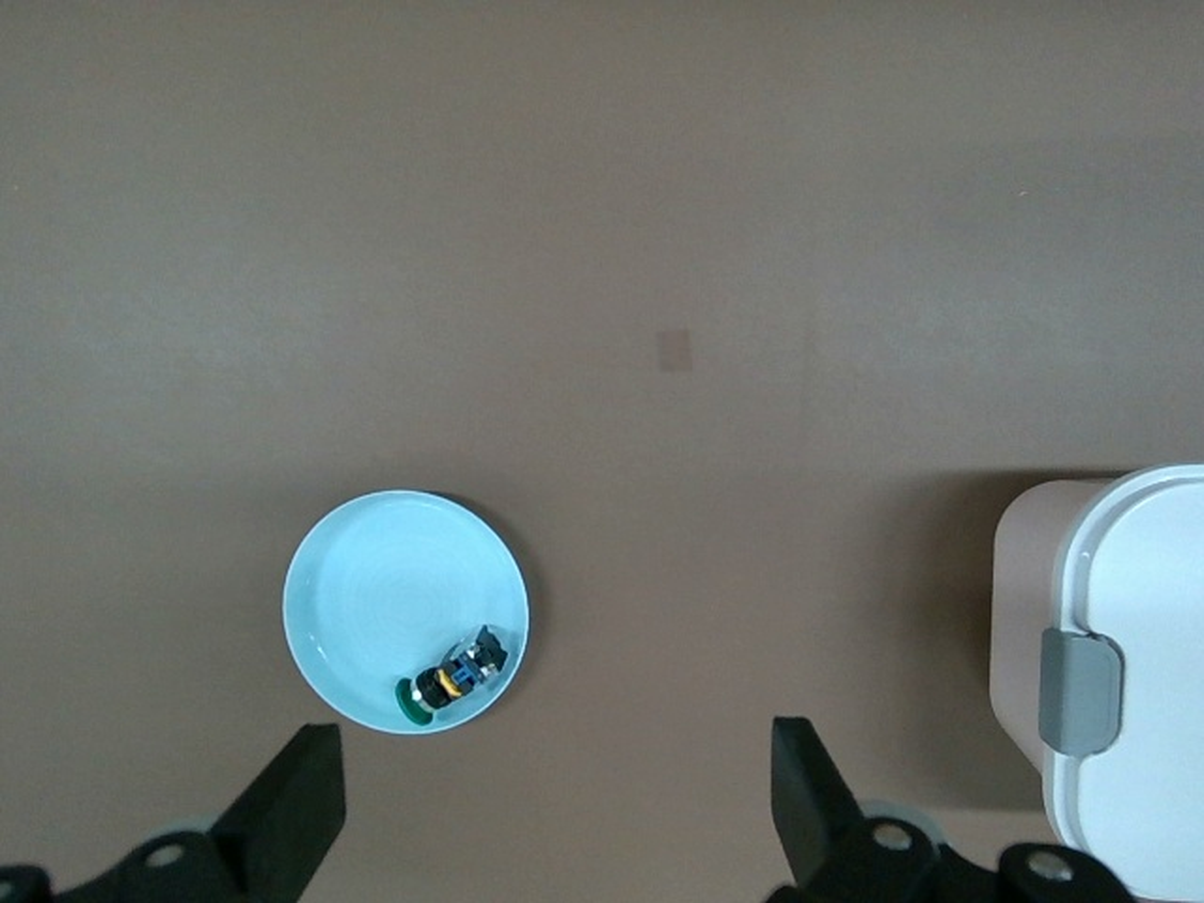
<question>How wide should I open the fingers to get around the blue plate?</question>
<answer>0.18 metres</answer>
<question>distance camera the blue plate</question>
<answer>0.55 metres</answer>
